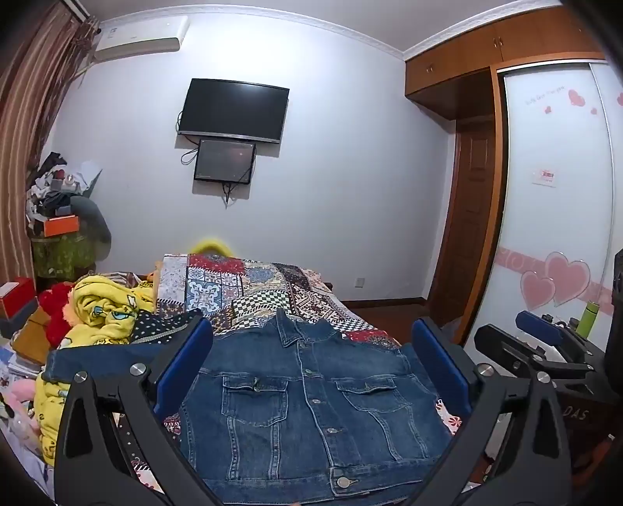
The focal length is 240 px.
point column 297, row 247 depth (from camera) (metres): 1.84
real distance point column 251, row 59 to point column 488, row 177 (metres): 2.18
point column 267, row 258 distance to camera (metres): 1.79
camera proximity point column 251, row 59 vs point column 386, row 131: point column 251, row 59
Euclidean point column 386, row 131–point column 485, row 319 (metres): 1.65
